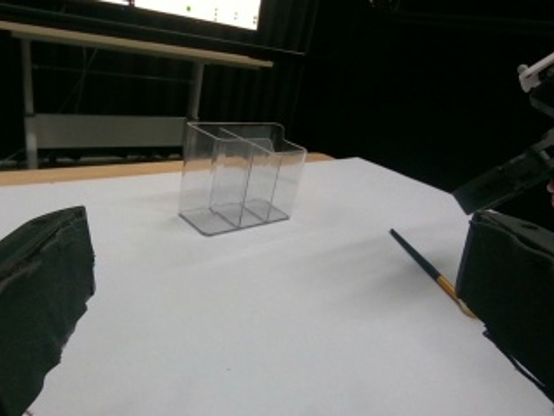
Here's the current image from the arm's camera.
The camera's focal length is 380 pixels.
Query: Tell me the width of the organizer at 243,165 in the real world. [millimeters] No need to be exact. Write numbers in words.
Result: one hundred thirty-three millimetres
